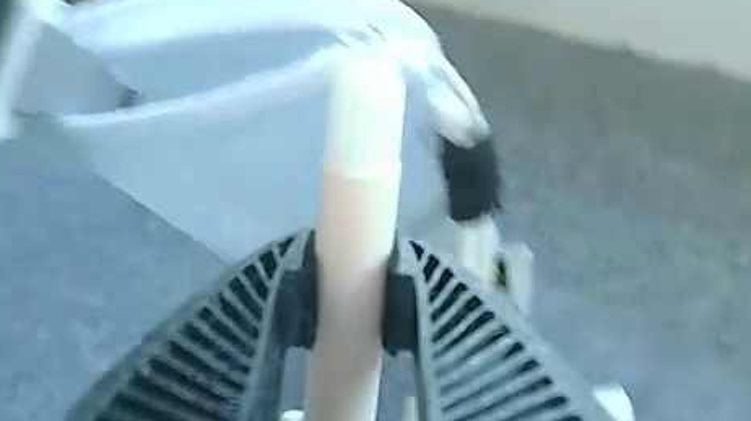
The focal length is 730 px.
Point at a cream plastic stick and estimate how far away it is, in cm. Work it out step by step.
Location: (361, 143)
Opposite edges: (319, 277), (384, 283)
Apparent span = sqrt((384 - 319)^2 + (283 - 277)^2) = 65 px
Actual span ≈ 1.1 cm
Distance = focal length * actual span / apparent span = 730 * 1.1 / 65 = 12.4 cm
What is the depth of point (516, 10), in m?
0.601
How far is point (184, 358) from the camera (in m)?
0.097
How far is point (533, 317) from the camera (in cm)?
35.2
